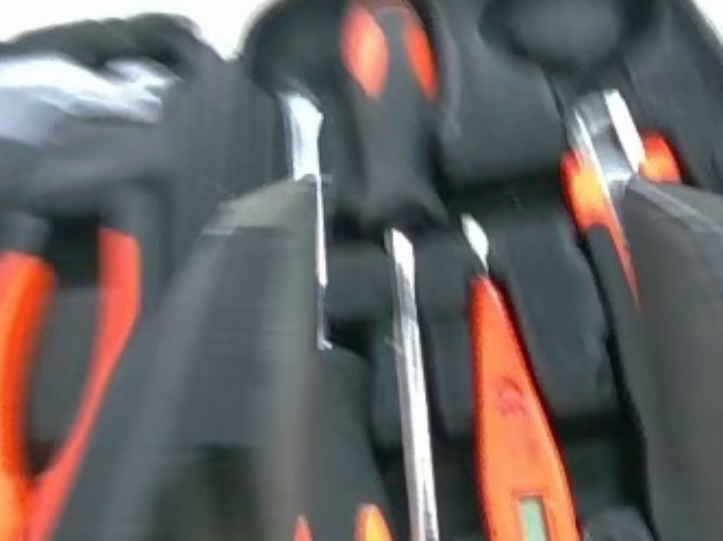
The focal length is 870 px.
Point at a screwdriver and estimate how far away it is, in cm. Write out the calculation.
Location: (524, 489)
Endpoints: (476, 448), (552, 432)
Size in pixels = sqrt((552 - 476)^2 + (448 - 432)^2) = 78 px
Physical size: about 1.7 cm
Distance from the camera = focal length * physical size / size in pixels = 870 * 1.7 / 78 = 19.0 cm
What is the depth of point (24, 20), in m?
0.316
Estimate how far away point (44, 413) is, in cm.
21.1
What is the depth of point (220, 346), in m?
0.073
